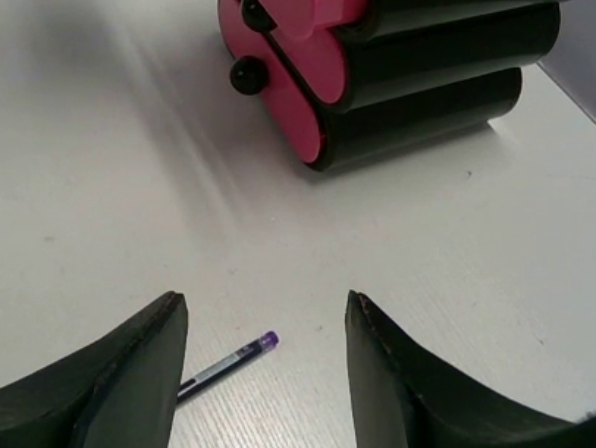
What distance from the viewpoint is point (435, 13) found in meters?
0.35

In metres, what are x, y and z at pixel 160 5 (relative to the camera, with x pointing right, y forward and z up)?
(-0.129, 0.545, 0.206)

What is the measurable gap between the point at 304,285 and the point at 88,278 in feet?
0.47

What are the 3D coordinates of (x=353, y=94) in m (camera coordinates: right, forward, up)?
(0.036, 0.376, 0.083)

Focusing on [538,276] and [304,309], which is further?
[538,276]

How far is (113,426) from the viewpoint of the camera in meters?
0.09

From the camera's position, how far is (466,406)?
0.08 metres

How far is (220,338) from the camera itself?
0.36 meters

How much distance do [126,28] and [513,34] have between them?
32.6 centimetres

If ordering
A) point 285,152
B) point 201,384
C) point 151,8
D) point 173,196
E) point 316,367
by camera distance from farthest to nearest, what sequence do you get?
1. point 151,8
2. point 285,152
3. point 173,196
4. point 316,367
5. point 201,384

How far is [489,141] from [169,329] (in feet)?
1.47

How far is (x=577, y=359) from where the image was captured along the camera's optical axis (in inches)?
15.75

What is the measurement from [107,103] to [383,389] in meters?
0.42

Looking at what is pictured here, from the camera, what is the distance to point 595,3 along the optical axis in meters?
0.57

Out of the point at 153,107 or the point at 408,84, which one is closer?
the point at 408,84

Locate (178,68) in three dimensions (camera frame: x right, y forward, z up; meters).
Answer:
(-0.103, 0.498, 0.134)

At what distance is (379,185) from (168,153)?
6.57 inches

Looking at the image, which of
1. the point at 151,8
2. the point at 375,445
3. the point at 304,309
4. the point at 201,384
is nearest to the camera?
the point at 375,445

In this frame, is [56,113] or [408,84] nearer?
[408,84]

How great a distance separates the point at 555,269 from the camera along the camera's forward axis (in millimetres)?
444

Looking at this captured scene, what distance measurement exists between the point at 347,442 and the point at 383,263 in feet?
0.44

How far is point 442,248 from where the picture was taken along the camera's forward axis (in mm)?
435

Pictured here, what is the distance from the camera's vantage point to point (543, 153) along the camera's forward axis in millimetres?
522
